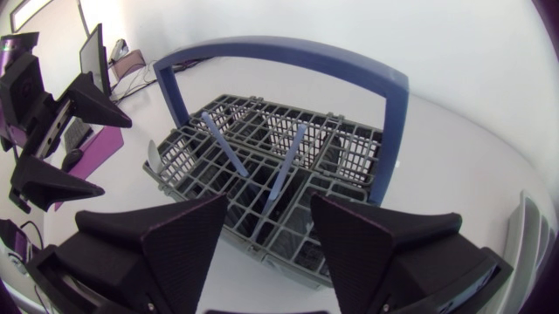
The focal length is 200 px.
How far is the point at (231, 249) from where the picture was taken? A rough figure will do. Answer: around 23 cm
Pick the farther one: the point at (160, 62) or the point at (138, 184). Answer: the point at (138, 184)
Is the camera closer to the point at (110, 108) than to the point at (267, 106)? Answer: yes
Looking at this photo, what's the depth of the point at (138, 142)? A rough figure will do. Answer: around 43 cm
